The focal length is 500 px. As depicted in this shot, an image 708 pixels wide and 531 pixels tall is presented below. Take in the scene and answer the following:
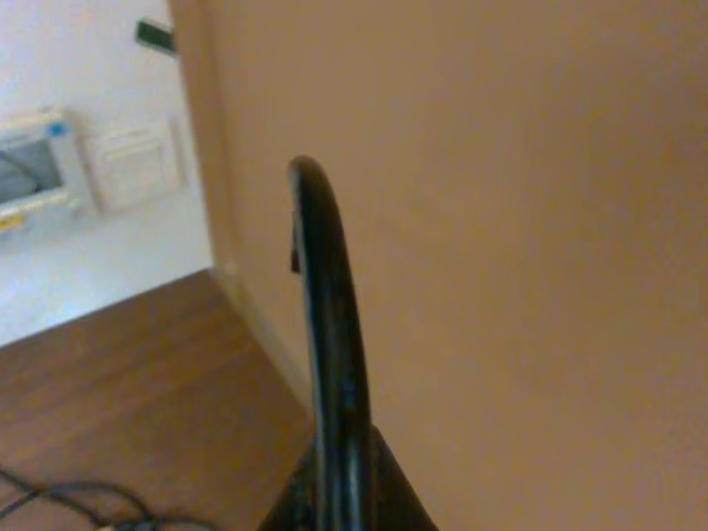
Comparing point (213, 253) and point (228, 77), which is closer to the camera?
point (228, 77)

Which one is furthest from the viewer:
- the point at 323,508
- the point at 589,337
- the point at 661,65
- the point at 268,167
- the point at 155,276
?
the point at 155,276

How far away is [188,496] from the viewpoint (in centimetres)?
47.3

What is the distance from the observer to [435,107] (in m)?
0.242

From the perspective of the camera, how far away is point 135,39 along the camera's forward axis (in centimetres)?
42.6

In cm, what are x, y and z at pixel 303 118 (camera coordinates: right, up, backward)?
(-3.6, 10.5, -35.5)

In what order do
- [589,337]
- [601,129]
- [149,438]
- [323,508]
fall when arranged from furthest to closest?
1. [149,438]
2. [589,337]
3. [601,129]
4. [323,508]

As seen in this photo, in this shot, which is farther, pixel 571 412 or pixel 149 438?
pixel 149 438

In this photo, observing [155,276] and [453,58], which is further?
[155,276]

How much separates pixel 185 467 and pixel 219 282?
246mm

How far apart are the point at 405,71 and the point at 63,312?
20.22 inches

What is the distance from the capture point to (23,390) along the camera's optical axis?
52.1cm

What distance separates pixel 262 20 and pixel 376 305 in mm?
220

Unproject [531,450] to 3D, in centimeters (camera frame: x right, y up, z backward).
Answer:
(9.8, -10.2, -27.4)

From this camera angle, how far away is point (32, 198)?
1.480 ft

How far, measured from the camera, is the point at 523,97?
198 mm

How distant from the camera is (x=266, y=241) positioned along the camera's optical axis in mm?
506

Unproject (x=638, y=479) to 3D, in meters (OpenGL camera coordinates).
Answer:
(0.126, -0.095, -0.219)

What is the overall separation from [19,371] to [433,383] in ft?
1.527

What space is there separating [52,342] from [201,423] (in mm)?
205

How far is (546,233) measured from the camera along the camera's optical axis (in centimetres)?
21.3

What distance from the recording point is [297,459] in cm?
51.3

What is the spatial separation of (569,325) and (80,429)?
19.28 inches
